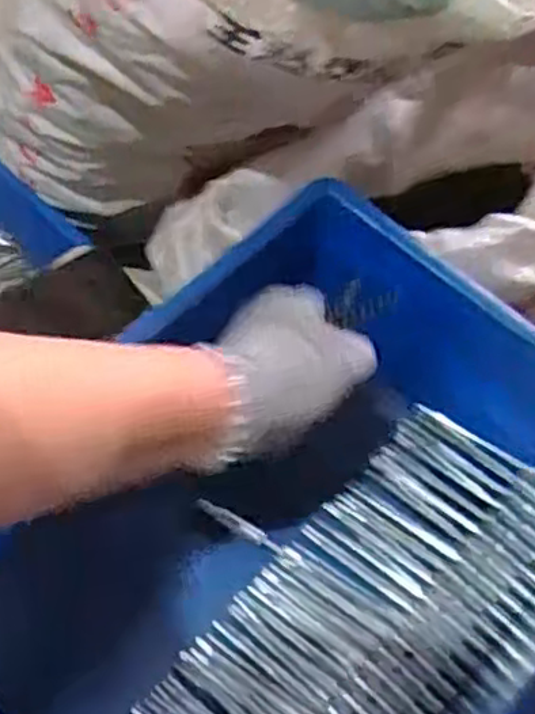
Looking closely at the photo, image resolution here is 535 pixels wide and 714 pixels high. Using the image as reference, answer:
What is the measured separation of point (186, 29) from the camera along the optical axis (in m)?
0.558

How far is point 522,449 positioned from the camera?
0.624 meters

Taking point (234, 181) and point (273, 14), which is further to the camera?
point (234, 181)

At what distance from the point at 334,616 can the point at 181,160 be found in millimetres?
435

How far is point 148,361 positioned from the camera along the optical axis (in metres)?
0.421

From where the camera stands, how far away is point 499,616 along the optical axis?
1.880 feet

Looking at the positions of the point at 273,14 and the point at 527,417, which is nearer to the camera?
the point at 273,14

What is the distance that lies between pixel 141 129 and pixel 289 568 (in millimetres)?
374

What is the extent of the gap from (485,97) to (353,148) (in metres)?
0.199

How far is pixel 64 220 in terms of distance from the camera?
35.62 inches

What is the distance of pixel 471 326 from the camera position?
0.587m

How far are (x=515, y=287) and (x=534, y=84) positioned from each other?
1.132ft

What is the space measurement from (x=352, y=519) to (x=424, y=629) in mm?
85

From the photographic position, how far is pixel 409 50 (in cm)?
54.5

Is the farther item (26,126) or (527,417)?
(26,126)

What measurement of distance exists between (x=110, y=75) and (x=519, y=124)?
0.464 meters

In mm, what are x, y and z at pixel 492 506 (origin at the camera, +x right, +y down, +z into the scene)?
(146, 100, 608)

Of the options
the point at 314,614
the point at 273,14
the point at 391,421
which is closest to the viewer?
the point at 273,14

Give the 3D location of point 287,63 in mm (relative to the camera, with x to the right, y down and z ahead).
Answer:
(11, -192, 561)

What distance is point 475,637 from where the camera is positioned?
0.561 meters

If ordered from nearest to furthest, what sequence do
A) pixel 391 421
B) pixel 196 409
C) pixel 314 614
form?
pixel 196 409 → pixel 314 614 → pixel 391 421

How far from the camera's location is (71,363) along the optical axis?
39.8 centimetres

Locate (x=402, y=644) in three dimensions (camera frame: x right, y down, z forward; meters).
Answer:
(0.080, 0.178, 0.557)
